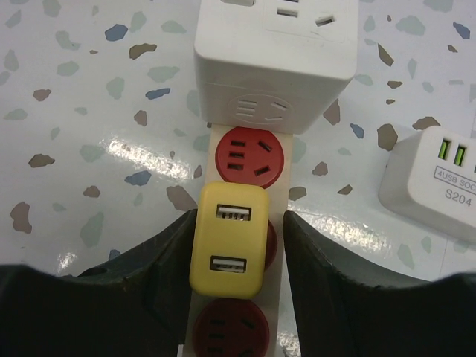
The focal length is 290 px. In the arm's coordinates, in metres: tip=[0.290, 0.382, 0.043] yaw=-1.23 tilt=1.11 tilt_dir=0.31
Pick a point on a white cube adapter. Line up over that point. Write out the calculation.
White cube adapter: pixel (275, 59)
Where the gripper would land: (241, 218)
Offset right in the picture ≈ 0.009 m
Offset up in the picture ≈ 0.048 m
Picture right, in the arm's axes = (cos(yaw), sin(yaw)) = (cos(-1.23), sin(-1.23)) = (0.334, -0.942)
Picture up, in the arm's axes = (-sin(yaw), cos(yaw)) = (0.942, 0.334)
Move = offset right · picture right + offset up · picture up = 0.009 · (0.334, -0.942) + 0.048 · (0.942, 0.334) = (0.048, 0.008) m
Target = tip + move = (0.290, 0.382) + (0.048, 0.008) = (0.338, 0.390) m
Distance to move = √(0.048² + 0.008²) = 0.049 m
Lined up before moving (within 0.02 m)? 0.049 ≥ 0.02, so no
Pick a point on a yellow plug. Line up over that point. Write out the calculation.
Yellow plug: pixel (228, 253)
Where the gripper would land: (241, 218)
Offset right in the picture ≈ -0.006 m
Offset up in the picture ≈ -0.018 m
Picture right, in the arm's axes = (cos(yaw), sin(yaw)) = (cos(-1.23), sin(-1.23)) = (0.334, -0.942)
Picture up, in the arm's axes = (-sin(yaw), cos(yaw)) = (0.942, 0.334)
Move = offset right · picture right + offset up · picture up = -0.006 · (0.334, -0.942) + (-0.018) · (0.942, 0.334) = (-0.019, 0.000) m
Target = tip + move = (0.290, 0.382) + (-0.019, 0.000) = (0.271, 0.382) m
Distance to move = √((-0.019)² + 0.000²) = 0.019 m
Lined up before moving (within 0.02 m)? 0.019 < 0.02, so yes
